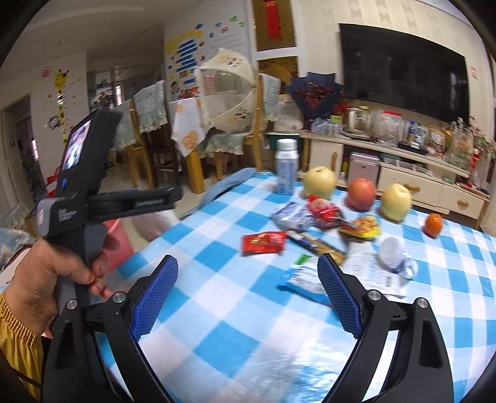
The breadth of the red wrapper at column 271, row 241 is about 0.03 m.
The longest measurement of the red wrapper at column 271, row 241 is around 0.07 m.
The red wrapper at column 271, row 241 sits 0.30 m from the camera.
